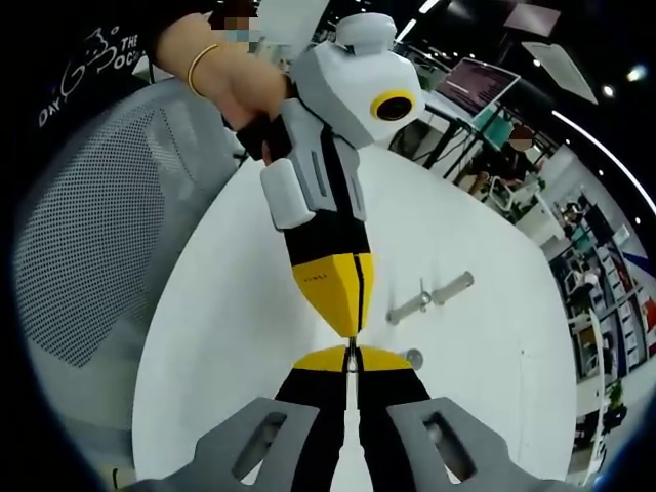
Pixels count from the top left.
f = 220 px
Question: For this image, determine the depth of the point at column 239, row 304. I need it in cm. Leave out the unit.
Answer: 18.7

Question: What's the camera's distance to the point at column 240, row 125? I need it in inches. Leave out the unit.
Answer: 4.9

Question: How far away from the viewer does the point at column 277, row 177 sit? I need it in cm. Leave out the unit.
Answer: 8.7

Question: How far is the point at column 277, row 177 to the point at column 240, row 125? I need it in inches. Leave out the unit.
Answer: 3.2

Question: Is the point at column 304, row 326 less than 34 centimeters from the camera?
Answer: yep

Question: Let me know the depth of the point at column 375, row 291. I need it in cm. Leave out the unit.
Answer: 25.3

